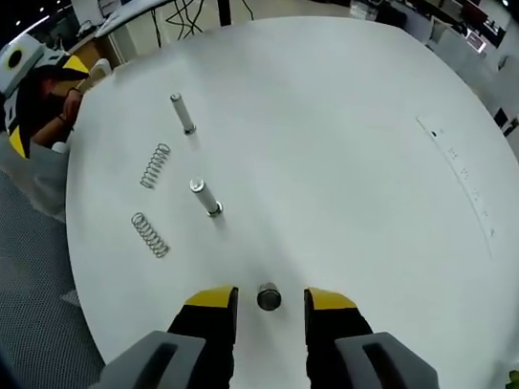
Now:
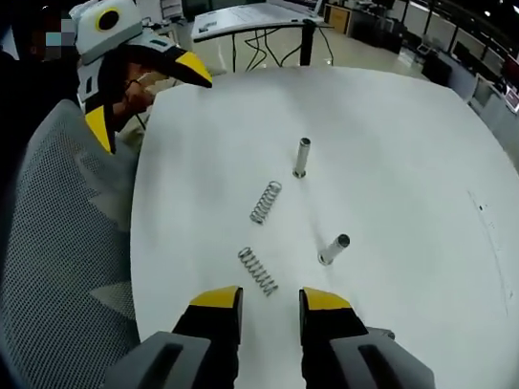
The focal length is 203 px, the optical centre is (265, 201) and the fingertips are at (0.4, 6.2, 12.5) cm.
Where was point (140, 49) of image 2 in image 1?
[43, 68]
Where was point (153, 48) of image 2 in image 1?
[49, 64]
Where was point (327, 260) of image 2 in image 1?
[212, 212]
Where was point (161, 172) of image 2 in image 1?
[85, 165]
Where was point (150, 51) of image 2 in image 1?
[49, 67]
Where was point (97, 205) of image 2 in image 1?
[36, 207]
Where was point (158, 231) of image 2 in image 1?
[83, 219]
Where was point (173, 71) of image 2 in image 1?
[70, 75]
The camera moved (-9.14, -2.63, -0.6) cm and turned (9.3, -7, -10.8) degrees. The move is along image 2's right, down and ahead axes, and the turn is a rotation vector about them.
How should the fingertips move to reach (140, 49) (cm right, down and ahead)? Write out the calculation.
In image 1: (43, 68)
Lens distortion: too large to triangulate
Estimated depth ≈ 13.3 cm
Right of the camera ≈ -12.8 cm
Down from the camera ≈ -15.7 cm
From the fingertips = (right, down, depth) - fingertips = (-12.8, -15.7, 13.3) - (0.4, 6.2, 12.5) = (-13.2, -21.9, 0.8) cm
Would the fingertips close on that exact spot? no
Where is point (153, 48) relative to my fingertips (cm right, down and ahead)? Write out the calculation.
In image 1: (49, 64)
Lens distortion: too large to triangulate
Estimated depth ≈ 13.6 cm
Right of the camera ≈ -11.3 cm
Down from the camera ≈ -15.5 cm
From the fingertips = (right, down, depth) - fingertips = (-11.3, -15.5, 13.6) - (0.4, 6.2, 12.5) = (-11.7, -21.7, 1.1) cm
Would the fingertips close on that exact spot? no
